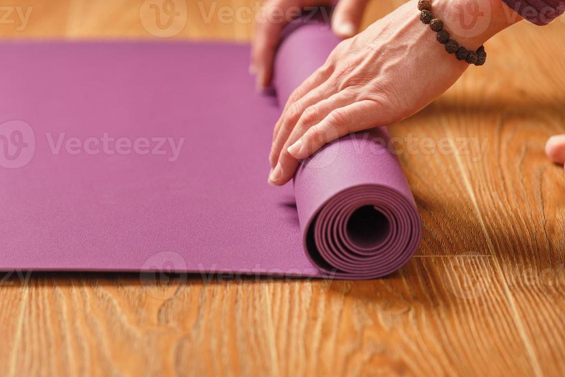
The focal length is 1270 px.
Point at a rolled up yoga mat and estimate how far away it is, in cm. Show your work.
Pixel: (347, 179)
Opposite edges: (294, 23), (380, 274)
Size in the image = √((380 - 294)² + (274 - 23)²) = 265 px
True size ≈ 31.0 cm
Distance = focal length · true size / size in the image = 1270 · 31.0 / 265 = 148.6 cm
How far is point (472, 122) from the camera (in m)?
1.826
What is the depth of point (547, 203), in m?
1.638
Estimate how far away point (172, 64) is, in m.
1.916
